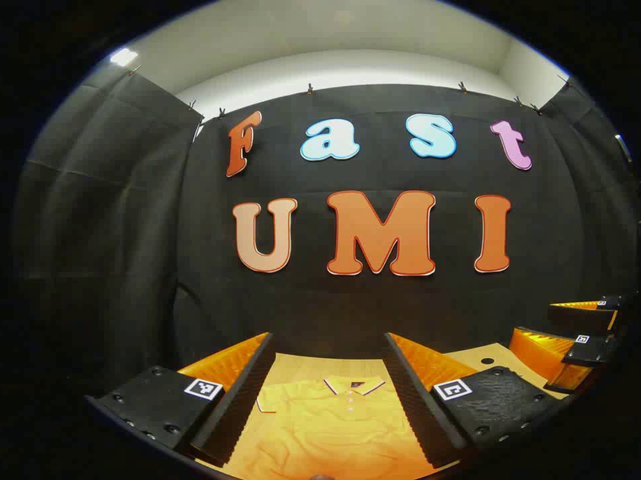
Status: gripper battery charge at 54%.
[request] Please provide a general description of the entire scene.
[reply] A wide-angle view shows a yellow collared shirt lying on a light-coloured surface, with a pair of black and orange gripper fingers in the foreground. Behind it hangs a dark curtain bearing large colourful letters, with a pale wall and ceiling visible above.
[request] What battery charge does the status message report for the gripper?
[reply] 54%
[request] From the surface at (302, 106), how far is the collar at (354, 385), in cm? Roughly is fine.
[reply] 135
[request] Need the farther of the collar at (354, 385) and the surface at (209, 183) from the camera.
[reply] surface at (209, 183)
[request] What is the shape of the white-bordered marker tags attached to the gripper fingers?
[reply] The marker tags are roughly square.
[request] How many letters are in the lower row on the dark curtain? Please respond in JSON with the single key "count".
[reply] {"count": 3}
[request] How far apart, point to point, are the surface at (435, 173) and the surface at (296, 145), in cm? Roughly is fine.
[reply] 59
